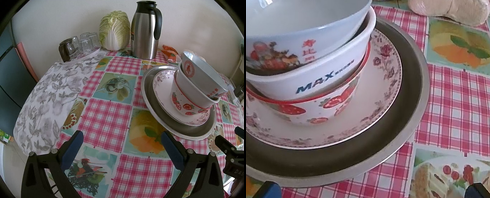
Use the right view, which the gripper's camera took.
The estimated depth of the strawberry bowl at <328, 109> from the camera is 0.17 m.
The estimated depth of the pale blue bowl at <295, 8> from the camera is 0.17 m.
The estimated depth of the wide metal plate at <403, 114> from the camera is 0.19 m.
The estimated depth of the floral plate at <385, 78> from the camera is 0.23 m.
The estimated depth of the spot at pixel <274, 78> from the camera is 0.12 m.
